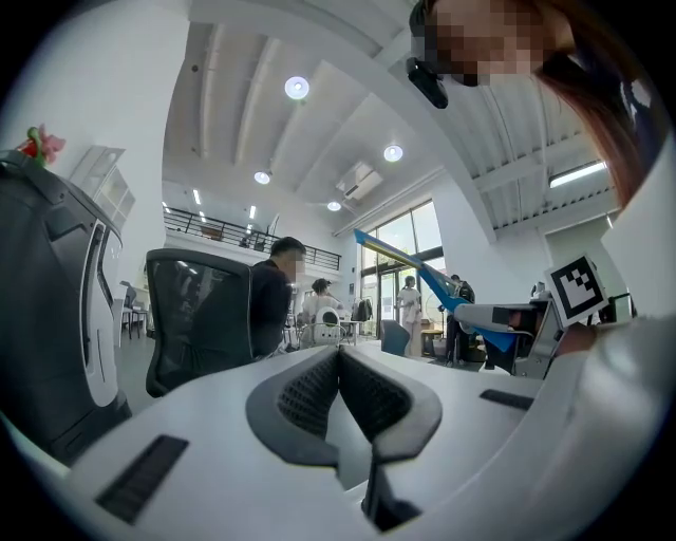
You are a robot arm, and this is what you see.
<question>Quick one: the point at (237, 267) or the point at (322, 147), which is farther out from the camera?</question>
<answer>the point at (322, 147)</answer>
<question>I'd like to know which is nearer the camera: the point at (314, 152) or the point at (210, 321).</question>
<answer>the point at (210, 321)</answer>
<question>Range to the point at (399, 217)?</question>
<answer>5.83 m</answer>
